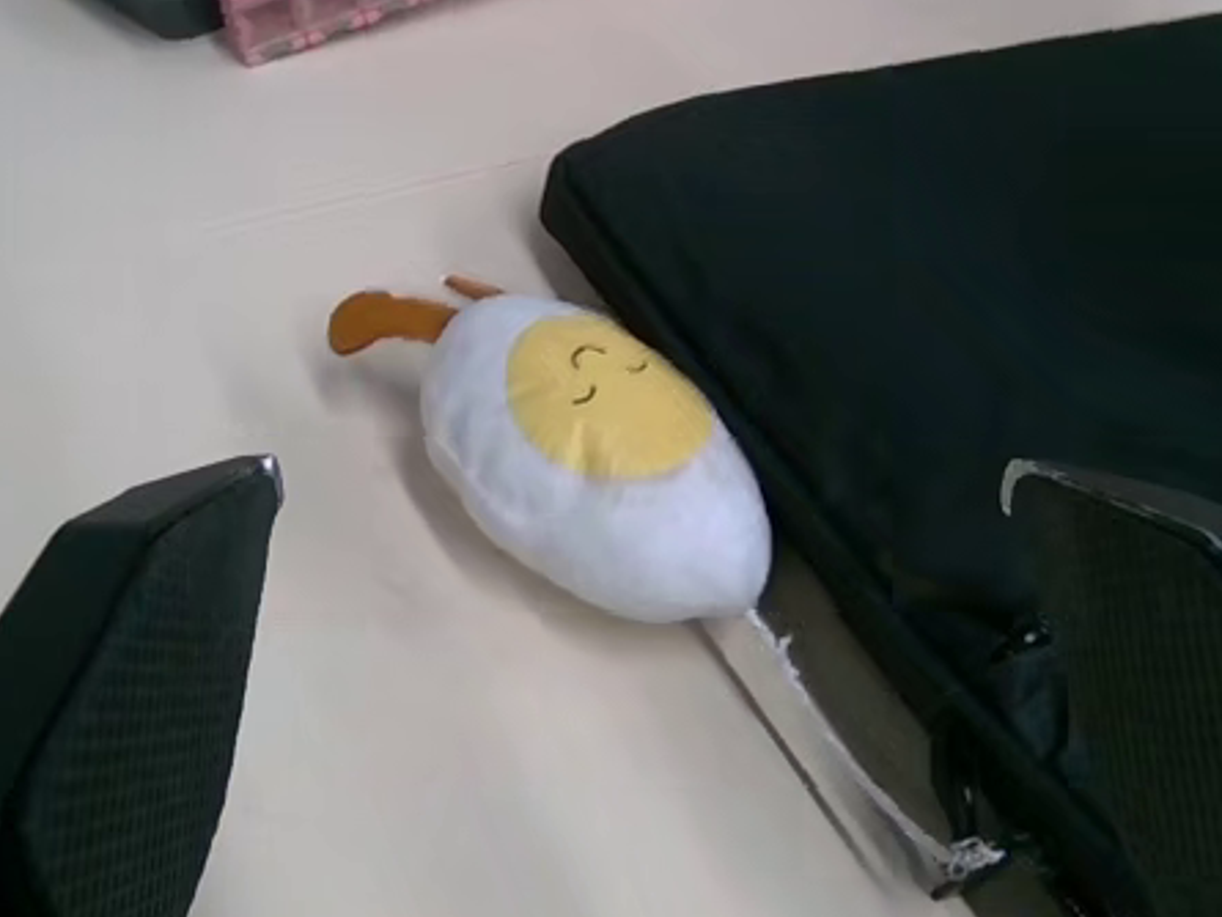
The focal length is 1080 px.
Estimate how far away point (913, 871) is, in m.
0.208
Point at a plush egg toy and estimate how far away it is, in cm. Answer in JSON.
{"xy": [575, 440], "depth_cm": 23.3}
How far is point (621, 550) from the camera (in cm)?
23.2
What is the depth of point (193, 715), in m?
0.079
